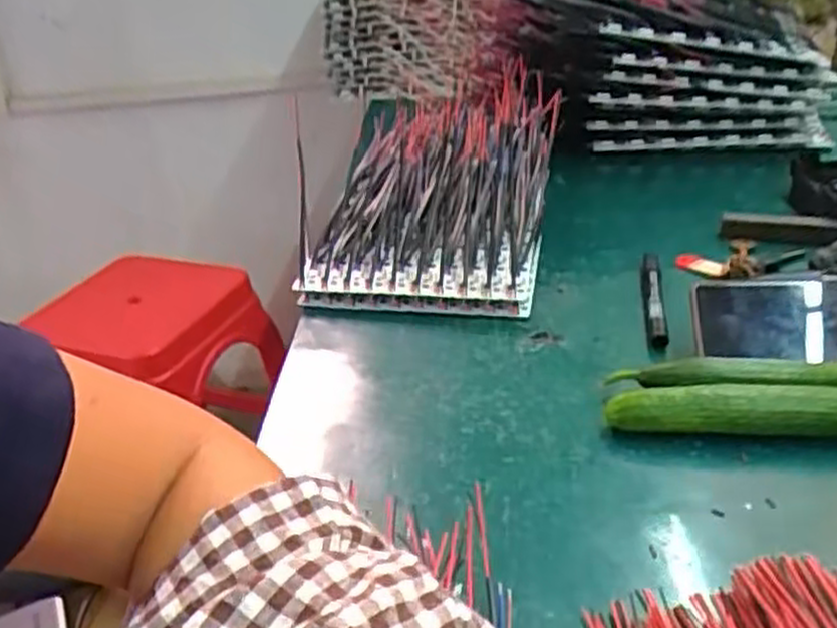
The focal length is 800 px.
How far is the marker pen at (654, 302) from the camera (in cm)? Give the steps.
Edges: (647, 253), (659, 351)
Real size parallel to the image plane: about 8.0 cm
Apparent size = sqrt((659 - 647)^2 + (351 - 253)^2) = 99 px
Distance from the camera = focal length * real size / apparent size = 800 * 8.0 / 99 = 64.6 cm
